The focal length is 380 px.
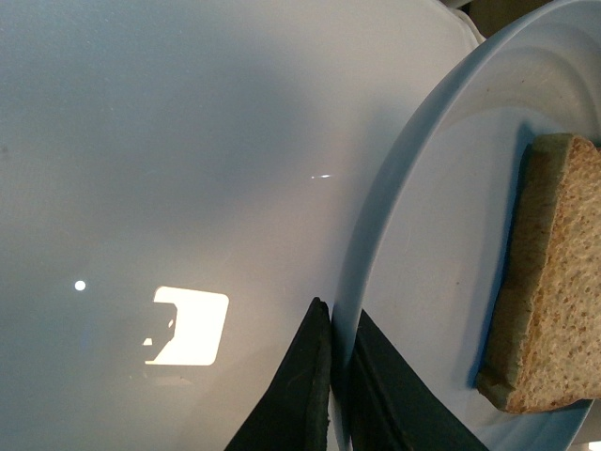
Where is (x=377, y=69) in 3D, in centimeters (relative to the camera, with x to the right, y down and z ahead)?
(9.3, -19.2, 44.5)

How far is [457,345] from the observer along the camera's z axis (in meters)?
0.148

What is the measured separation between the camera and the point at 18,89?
10.65 inches

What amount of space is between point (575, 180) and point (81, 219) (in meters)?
0.315

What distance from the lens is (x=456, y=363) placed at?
150 mm

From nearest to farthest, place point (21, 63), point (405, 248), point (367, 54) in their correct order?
point (405, 248)
point (21, 63)
point (367, 54)

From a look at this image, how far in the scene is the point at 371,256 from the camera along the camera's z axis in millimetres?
83

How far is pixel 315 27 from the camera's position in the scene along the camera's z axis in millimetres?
402

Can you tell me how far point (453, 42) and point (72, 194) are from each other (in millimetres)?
500

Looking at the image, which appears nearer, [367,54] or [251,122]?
[251,122]

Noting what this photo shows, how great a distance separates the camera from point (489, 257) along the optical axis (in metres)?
0.148

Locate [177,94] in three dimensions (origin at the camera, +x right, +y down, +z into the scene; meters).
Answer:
(-0.108, -0.121, 0.331)

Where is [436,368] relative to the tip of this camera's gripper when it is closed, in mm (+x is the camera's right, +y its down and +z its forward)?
(43, 32, 42)

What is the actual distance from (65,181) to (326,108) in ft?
0.859

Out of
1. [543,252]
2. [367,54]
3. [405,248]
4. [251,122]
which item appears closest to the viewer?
[405,248]

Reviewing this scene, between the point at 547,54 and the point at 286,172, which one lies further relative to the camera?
the point at 286,172

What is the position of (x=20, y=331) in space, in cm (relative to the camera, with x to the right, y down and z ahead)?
(-20.5, 7.3, 27.2)

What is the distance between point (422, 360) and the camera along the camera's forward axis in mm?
138

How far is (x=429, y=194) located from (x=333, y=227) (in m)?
0.299

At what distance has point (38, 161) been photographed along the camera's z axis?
27.6 cm

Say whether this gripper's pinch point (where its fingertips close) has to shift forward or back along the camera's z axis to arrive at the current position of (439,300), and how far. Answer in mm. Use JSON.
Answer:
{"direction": "forward", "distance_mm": 35}

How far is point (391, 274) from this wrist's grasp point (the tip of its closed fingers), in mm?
27

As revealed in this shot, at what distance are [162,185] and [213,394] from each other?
20.0 cm

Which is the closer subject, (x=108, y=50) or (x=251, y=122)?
(x=108, y=50)

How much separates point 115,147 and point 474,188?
279mm

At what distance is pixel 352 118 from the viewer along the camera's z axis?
427 mm

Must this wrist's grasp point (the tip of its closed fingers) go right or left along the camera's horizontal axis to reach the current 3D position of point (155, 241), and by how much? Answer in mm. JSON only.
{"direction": "left", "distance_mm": 134}
